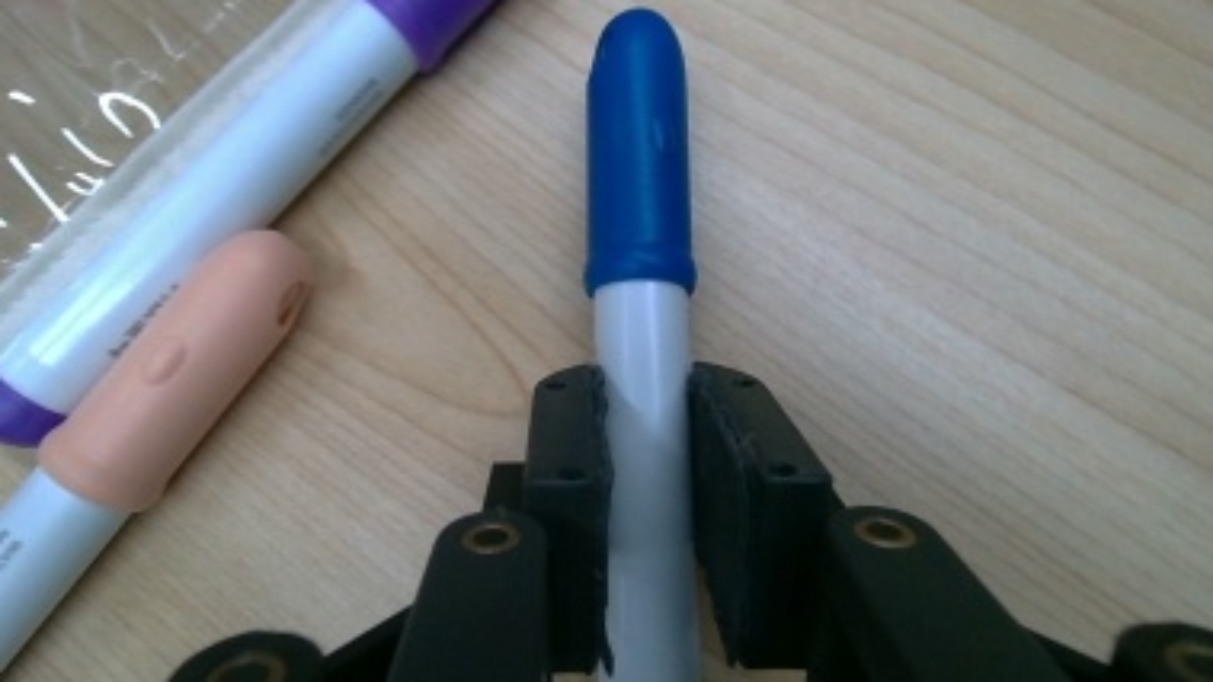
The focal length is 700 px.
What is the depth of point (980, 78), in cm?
12.2
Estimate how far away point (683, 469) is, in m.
0.087
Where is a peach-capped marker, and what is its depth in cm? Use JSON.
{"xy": [113, 456], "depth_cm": 10.1}
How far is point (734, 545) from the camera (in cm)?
7.3
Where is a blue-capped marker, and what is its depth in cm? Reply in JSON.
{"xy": [638, 264], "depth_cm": 8.8}
